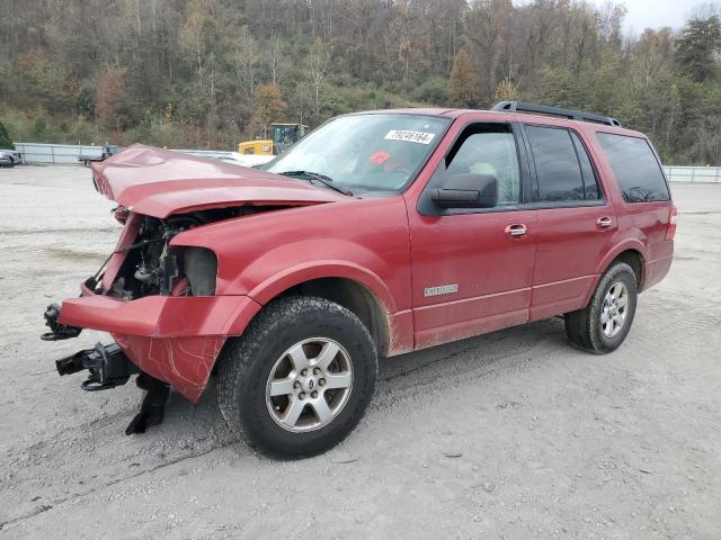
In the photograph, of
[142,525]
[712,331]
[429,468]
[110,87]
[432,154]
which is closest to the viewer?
[142,525]

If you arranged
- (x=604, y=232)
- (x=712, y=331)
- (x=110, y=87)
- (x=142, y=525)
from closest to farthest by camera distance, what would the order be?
(x=142, y=525), (x=604, y=232), (x=712, y=331), (x=110, y=87)

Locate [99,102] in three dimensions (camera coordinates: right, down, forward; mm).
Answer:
(-25679, -16472, 55094)

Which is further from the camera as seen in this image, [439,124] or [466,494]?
[439,124]

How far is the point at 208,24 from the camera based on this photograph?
74.1 meters

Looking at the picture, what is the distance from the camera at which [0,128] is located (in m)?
33.4

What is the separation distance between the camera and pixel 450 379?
13.6 feet

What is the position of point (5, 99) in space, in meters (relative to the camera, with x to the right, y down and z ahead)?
(-33.81, -16.23, 53.22)

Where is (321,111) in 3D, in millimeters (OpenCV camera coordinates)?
(-4376, -17821, 63000)

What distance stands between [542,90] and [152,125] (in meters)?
46.1

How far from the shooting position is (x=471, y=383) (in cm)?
411

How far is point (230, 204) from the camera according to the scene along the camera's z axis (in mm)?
2688

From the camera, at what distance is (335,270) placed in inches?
116

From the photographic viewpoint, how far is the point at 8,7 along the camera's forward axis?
67.3 metres

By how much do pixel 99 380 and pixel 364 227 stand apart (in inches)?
62.3

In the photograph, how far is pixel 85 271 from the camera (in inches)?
270

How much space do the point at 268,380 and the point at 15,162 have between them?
30422 millimetres

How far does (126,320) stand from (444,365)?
260 cm

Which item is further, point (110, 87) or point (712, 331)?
point (110, 87)

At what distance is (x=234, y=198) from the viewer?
2.70m

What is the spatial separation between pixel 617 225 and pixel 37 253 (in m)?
7.29

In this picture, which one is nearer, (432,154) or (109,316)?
(109,316)

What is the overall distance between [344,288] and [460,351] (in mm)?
1770
